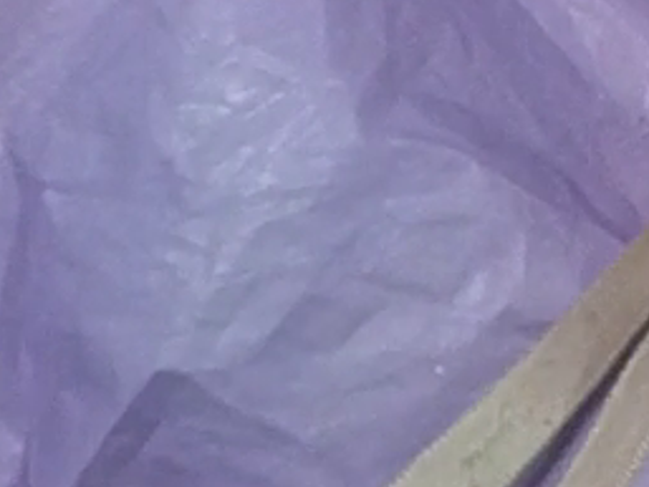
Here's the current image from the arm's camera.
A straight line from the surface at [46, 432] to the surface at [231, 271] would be 1.5 inches long.
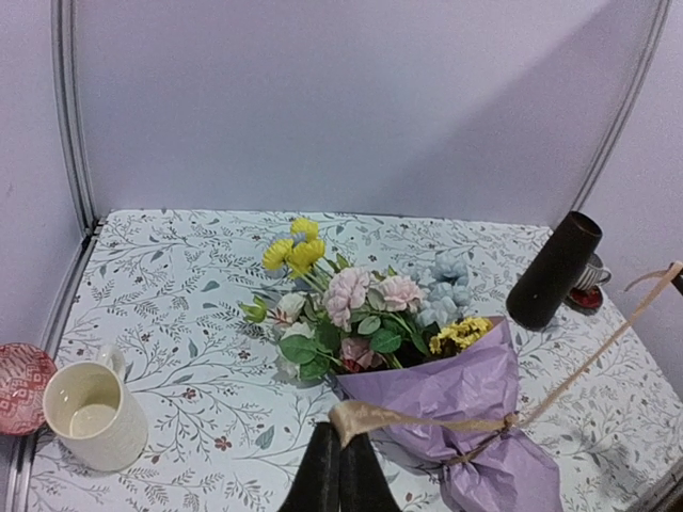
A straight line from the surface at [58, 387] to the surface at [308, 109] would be 21.5 inches long.
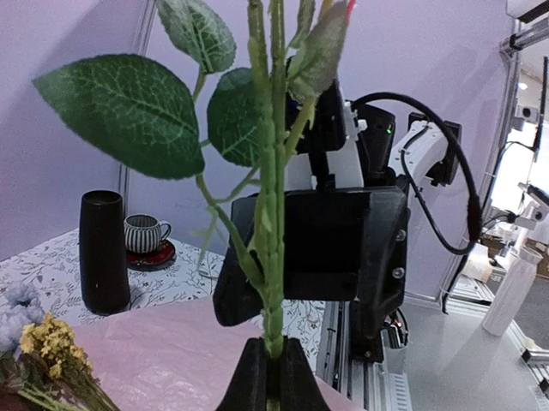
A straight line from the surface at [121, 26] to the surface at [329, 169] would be 31.7 inches long.
